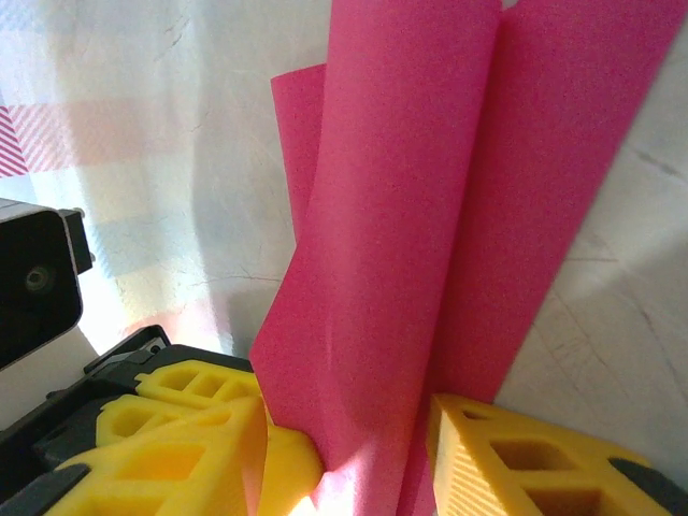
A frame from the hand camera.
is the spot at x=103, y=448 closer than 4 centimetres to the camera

no

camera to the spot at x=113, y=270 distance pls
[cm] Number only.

31

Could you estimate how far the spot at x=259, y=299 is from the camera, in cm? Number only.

14

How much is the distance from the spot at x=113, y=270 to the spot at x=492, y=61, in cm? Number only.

31

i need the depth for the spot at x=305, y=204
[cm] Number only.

10

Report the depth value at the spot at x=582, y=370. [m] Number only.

0.07

